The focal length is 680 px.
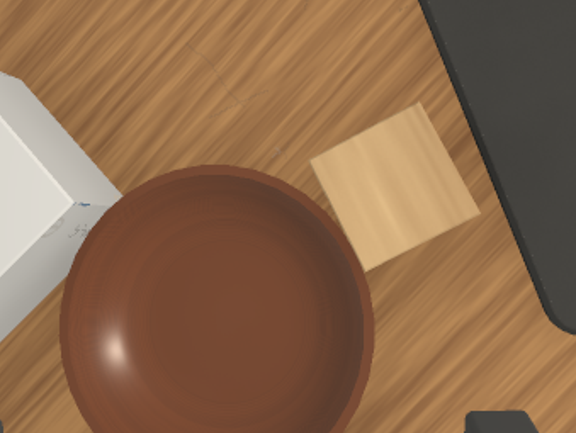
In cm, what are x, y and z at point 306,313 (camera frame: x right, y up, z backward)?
(0.6, -3.0, -21.5)

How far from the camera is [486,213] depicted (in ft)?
0.687

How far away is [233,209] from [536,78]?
0.101 meters

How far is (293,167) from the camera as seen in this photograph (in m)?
0.222

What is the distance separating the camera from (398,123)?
0.181 meters

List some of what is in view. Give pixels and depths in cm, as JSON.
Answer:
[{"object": "cube", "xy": [393, 187], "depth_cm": 18.1}, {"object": "bowl", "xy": [216, 330], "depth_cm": 22.1}]

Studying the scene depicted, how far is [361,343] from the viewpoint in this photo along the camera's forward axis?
196 millimetres

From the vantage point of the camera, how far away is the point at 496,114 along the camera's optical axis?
0.202 meters

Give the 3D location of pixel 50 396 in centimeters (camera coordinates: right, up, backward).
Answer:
(-8.1, -6.1, -23.5)

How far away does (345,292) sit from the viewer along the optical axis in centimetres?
20.3

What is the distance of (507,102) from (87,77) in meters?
0.142

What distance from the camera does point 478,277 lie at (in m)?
0.209

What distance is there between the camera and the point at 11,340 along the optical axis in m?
0.239
